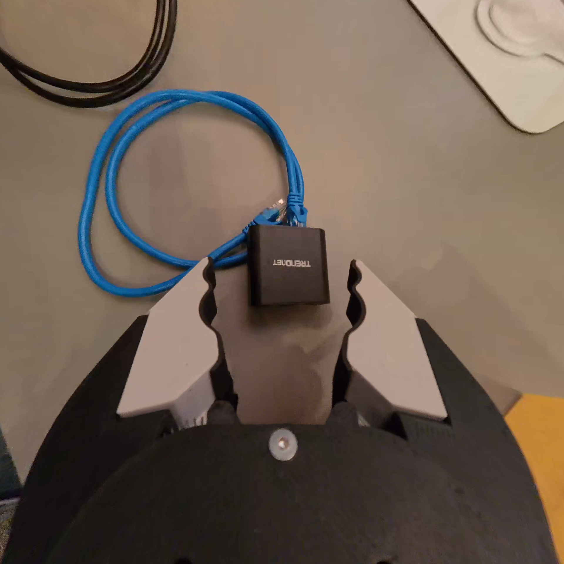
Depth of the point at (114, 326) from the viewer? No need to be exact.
6 inches
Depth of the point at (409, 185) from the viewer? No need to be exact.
8 inches
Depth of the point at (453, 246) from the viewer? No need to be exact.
8 inches
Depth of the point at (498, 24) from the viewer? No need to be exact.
9 inches
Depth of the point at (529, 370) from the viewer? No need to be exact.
7 inches
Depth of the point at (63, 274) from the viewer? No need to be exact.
6 inches
